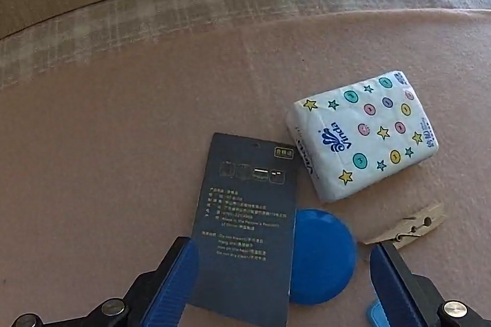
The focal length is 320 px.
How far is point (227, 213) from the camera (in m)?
0.156
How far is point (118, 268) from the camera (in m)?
0.150
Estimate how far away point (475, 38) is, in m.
0.242
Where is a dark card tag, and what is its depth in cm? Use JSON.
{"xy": [243, 229], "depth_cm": 15.4}
